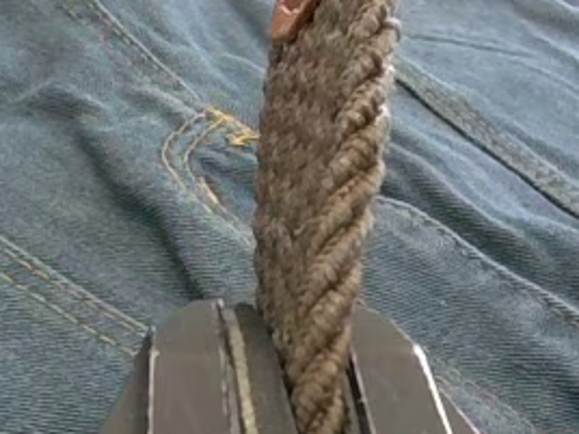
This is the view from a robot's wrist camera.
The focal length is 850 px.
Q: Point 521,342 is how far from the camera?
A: 191 millimetres
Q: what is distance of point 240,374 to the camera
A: 70 millimetres
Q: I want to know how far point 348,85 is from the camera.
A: 74 millimetres
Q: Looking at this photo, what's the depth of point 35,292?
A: 171 millimetres
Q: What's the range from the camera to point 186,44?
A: 268 millimetres
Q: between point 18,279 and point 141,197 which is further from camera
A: Point 141,197
